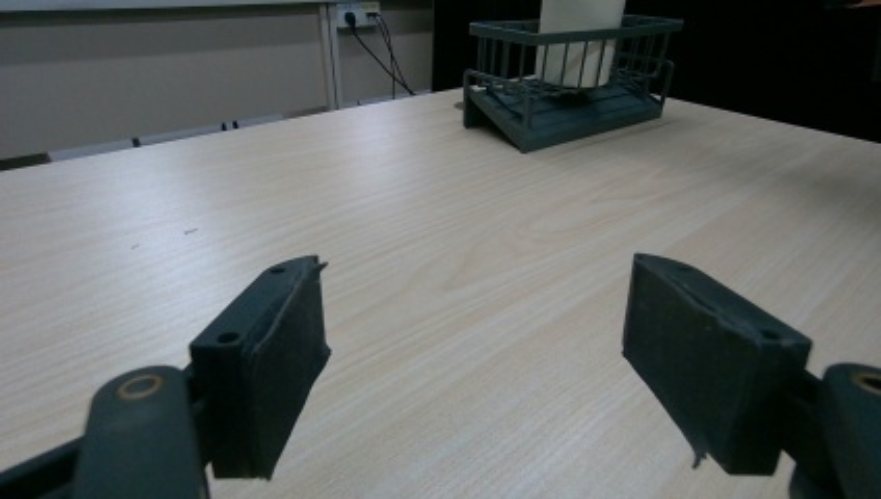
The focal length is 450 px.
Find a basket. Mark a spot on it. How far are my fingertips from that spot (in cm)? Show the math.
Where the fingertips would meet: at (479, 279), depth ~ 11.4 cm
Basket: at (545, 113), depth ~ 47.0 cm
Forward = object depth - fingertip depth = 47.0 - 11.4 = 35.6 cm
Right of the fingertips ~ 10.0 cm
Down from the fingertips ~ -15.0 cm
Straight-line distance = sqrt(forward**2 + right**2 + down**2) = sqrt(35.6**2 + 10.0**2 + (-15.0)**2) = 39.9 cm
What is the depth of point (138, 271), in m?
0.261
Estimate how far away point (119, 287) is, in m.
0.247
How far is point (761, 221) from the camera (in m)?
0.330
